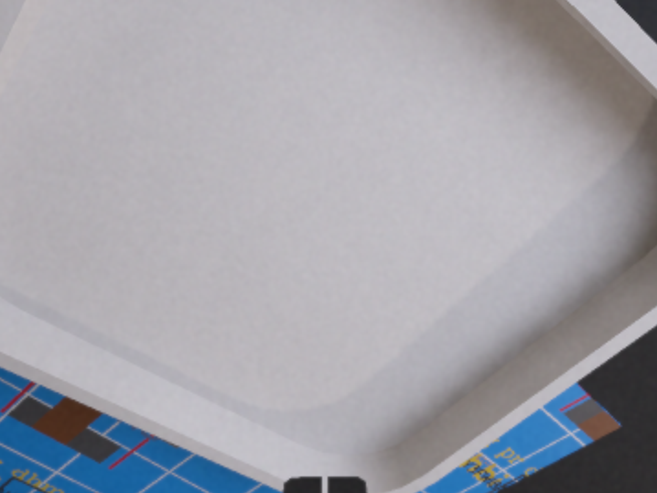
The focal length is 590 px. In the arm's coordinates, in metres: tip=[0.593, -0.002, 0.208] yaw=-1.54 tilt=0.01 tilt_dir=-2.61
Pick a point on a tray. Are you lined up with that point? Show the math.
Tray: at (308, 145)
Going straight down, the gripper lands at: (319, 192)
Error right in the picture ≈ -0.003 m
Error up in the picture ≈ 0.017 m
Picture right, in the arm's axes = (cos(yaw), sin(yaw)) = (cos(-1.54), sin(-1.54)) = (0.031, -1.000)
Picture up, in the arm's axes = (-sin(yaw), cos(yaw)) = (1.000, 0.031)
Move = error right · picture right + error up · picture up = -0.003 · (0.031, -1.000) + 0.017 · (1.000, 0.031) = (0.017, 0.004) m
Goal = tip + move = (0.593, -0.002) + (0.017, 0.004) = (0.610, 0.002) m
Length of the move = √(0.017² + 0.004²) = 0.017 m
Lined up (within 0.02 m)? 0.017 < 0.02, so yes
